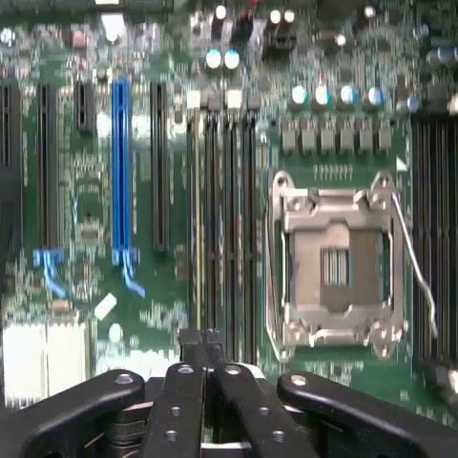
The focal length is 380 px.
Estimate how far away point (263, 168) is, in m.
0.207
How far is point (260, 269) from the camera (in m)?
0.206
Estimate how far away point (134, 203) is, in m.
0.207
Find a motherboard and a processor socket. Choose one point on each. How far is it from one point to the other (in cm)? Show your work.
Motherboard: at (255, 171), depth ≈ 20.6 cm
Processor socket: at (333, 242), depth ≈ 20.4 cm
Difference across the image ≈ 5.8 cm
Depth difference = 20.6 - 20.4 = 0.2 cm
Straight-line distance = √(difference across the image² + depth difference²) = √(5.8² + 0.2²) = 5.8 cm
